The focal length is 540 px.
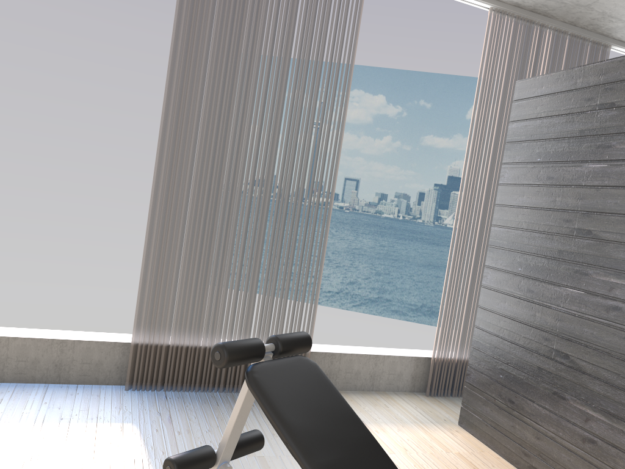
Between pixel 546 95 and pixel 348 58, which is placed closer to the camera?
pixel 546 95

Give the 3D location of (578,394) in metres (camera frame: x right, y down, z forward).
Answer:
(1.26, 0.76, 2.58)

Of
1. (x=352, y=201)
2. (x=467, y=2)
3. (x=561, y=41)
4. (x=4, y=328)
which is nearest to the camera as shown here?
(x=4, y=328)

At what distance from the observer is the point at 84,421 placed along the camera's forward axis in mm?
2676

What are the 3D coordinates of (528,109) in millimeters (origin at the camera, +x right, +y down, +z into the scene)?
(1251, -722, 3130)

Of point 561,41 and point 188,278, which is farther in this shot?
point 561,41

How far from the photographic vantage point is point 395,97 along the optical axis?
105 ft

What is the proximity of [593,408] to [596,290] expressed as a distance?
0.54m

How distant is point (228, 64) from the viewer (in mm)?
3137

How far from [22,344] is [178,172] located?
1285mm

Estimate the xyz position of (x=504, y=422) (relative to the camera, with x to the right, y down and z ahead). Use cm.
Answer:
(107, 104, 301)

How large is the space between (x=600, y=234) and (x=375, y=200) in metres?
30.1

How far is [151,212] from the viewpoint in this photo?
121 inches

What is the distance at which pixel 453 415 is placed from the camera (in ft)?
11.6

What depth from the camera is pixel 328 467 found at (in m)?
1.56

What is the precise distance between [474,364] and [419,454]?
2.33 feet

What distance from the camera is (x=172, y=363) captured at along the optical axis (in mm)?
3210

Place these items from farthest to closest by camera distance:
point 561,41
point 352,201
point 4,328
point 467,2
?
point 352,201
point 561,41
point 467,2
point 4,328

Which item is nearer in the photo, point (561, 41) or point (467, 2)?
point (467, 2)

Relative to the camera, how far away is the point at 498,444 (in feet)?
9.93

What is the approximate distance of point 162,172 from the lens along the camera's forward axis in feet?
10.1

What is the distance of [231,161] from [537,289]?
187 cm

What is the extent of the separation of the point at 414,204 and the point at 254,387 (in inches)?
1223
